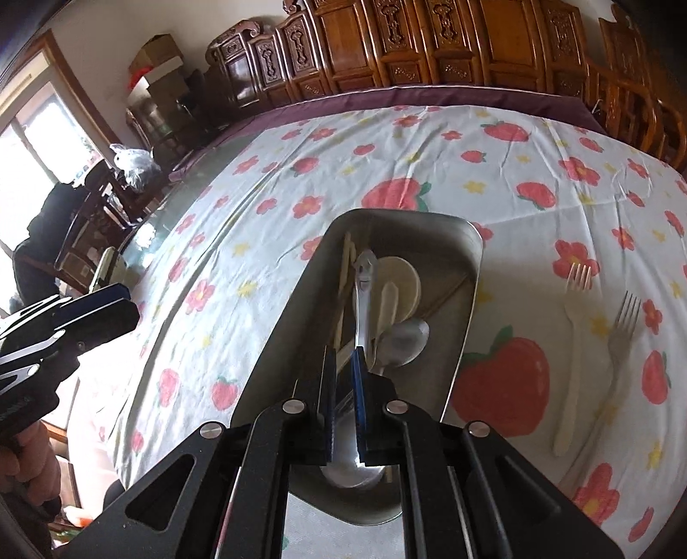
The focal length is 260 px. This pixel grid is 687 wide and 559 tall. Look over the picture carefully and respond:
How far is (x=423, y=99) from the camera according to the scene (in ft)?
2.26

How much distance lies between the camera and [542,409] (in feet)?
0.43

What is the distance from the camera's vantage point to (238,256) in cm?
32.8

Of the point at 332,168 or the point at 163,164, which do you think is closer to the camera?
the point at 332,168

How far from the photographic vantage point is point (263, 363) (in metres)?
0.17

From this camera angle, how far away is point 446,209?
0.840 ft

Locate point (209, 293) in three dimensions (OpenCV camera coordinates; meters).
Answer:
(-0.169, 0.005, 0.308)

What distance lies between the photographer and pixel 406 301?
7.63 inches

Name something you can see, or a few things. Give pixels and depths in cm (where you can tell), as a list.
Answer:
- smiley-face handle [364,297]: 18.4 cm
- pale plastic spoon [397,286]: 19.9 cm
- metal fork [618,340]
- metal spoon [406,340]: 18.7 cm
- pale plastic fork [574,358]

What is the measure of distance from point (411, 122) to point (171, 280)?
0.49 metres

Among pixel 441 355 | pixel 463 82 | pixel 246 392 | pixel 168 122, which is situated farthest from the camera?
pixel 168 122

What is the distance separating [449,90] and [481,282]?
2.976 feet

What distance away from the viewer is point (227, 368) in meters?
0.24

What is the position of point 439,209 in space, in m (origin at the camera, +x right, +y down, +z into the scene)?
(0.103, -0.086, 0.259)

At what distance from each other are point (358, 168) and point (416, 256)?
0.19 metres

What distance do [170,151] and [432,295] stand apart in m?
1.75

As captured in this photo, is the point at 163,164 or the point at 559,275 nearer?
the point at 559,275

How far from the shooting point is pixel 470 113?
0.36 metres
